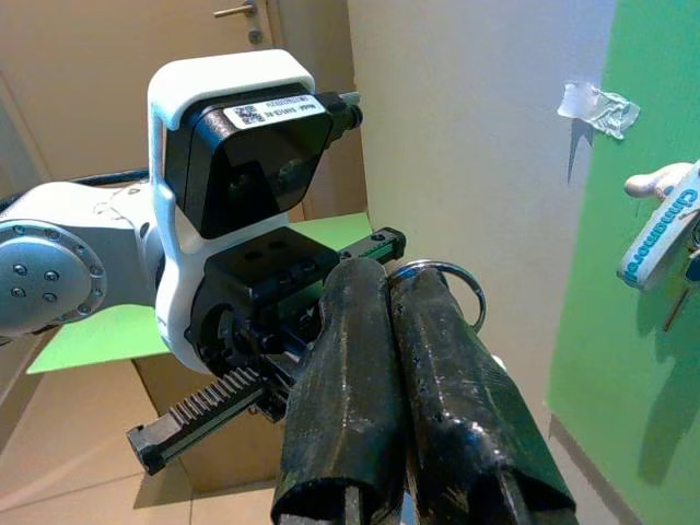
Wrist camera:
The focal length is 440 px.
Find the distance between the surface at column 652, row 22 and the camera.
[A] 22.5 cm
[B] 3.3 cm
[C] 11.9 cm
[D] 6.3 cm
Answer: A
What's the camera depth reading for the surface at column 588, row 105?
[A] 44.9 cm
[B] 28.4 cm
Answer: B
Which lies at a shorter distance from the camera: the surface at column 222, row 120 or the surface at column 421, row 372?
[A] the surface at column 222, row 120
[B] the surface at column 421, row 372
Answer: B
Does the surface at column 411, row 351 fall at a range of less than 10 cm from the camera?
[A] No
[B] Yes
Answer: B
